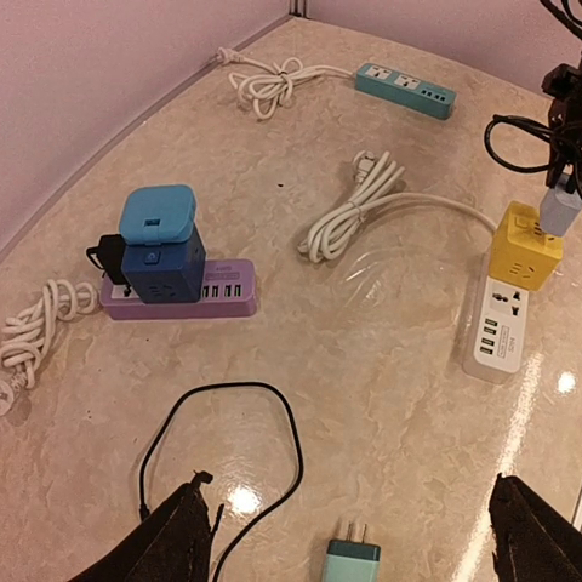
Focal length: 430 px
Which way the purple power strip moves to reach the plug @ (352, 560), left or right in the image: right.
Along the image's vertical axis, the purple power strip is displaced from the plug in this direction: up.
